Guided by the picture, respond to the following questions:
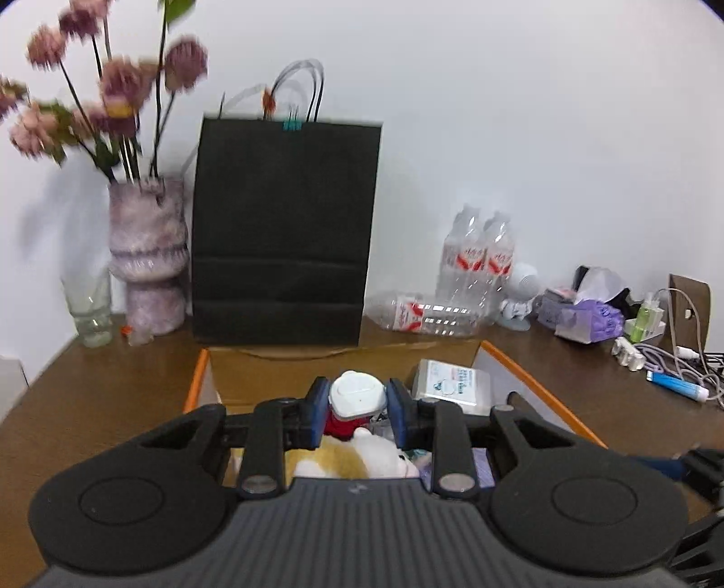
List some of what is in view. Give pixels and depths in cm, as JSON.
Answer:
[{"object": "wooden table", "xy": [113, 398], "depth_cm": 31.9}, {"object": "plush toy", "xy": [357, 457], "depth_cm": 21.6}]

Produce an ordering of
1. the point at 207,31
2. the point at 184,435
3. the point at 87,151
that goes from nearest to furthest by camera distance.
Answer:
the point at 184,435 → the point at 87,151 → the point at 207,31

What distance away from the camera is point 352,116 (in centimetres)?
51.8

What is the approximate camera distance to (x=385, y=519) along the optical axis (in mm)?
50

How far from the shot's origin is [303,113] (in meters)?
0.499

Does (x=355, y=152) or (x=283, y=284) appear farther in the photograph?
(x=283, y=284)

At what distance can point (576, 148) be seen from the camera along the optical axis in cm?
60.8

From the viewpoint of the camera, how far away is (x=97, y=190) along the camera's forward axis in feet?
1.513

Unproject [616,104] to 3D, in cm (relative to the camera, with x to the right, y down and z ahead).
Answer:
(67.8, -52.5, 57.7)

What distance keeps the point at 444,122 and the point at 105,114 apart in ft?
1.790

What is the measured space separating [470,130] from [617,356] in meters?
0.549

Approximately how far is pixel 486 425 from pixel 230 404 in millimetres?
327

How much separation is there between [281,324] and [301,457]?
0.322m

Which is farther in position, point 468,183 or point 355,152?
point 468,183

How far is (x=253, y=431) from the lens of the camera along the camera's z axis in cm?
8.1

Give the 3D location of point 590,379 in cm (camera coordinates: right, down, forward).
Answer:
(39.7, 13.0, 47.4)

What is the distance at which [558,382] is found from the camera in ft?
1.515

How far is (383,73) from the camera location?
49.5 centimetres
